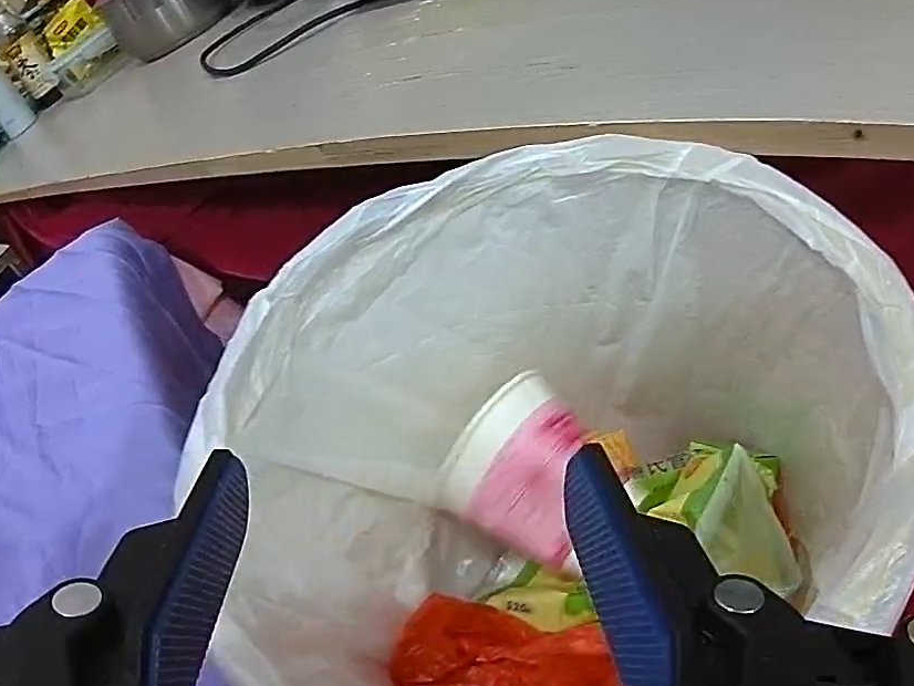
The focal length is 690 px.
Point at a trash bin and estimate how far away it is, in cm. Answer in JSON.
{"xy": [890, 349], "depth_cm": 15.7}
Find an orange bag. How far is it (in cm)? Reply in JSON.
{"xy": [500, 669], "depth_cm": 21.7}
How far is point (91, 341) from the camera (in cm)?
41.2
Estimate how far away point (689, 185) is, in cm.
25.1
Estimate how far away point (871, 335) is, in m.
0.168
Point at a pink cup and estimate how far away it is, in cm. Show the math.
Pixel: (512, 469)
Edge pixels: (494, 536), (566, 409)
Size in pixels = √((566 − 494)² + (536 − 409)²) = 146 px
True size ≈ 7.1 cm
Depth = focal length × true size / size in pixels = 690 × 7.1 / 146 = 33.6 cm
